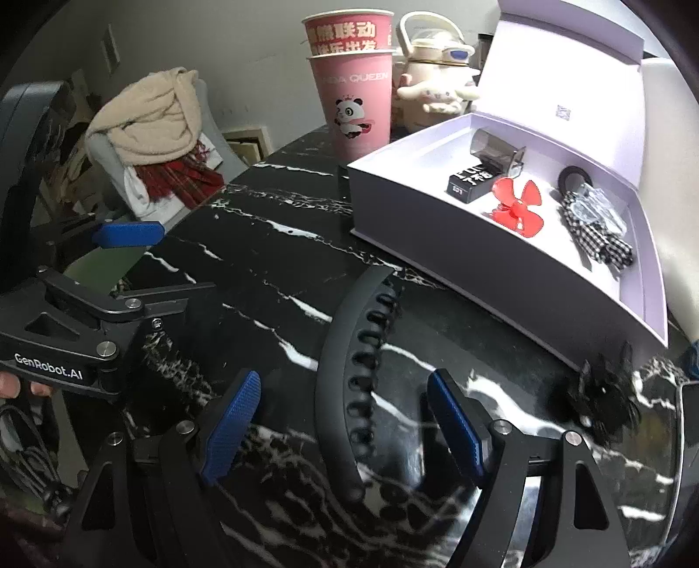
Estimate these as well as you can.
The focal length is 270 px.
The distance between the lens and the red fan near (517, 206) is 170 mm.
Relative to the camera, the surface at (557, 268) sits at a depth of 97 mm.
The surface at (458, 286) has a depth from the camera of 160 mm.
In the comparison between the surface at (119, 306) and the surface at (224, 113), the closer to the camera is the surface at (119, 306).
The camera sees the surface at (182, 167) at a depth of 648 mm.
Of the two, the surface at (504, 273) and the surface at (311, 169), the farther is the surface at (311, 169).
